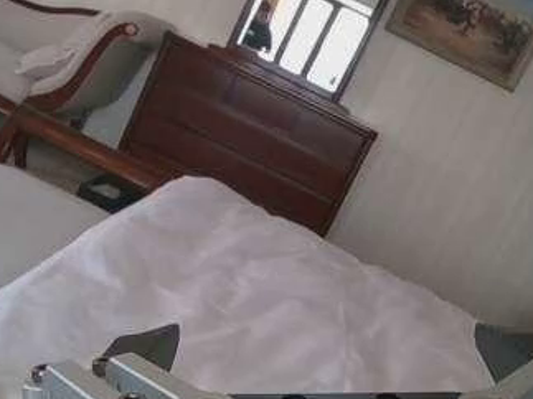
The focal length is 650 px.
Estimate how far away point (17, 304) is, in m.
0.762
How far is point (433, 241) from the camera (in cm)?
380.6
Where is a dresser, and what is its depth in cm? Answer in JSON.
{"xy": [218, 117], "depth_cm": 329.9}
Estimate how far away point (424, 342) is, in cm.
136.8
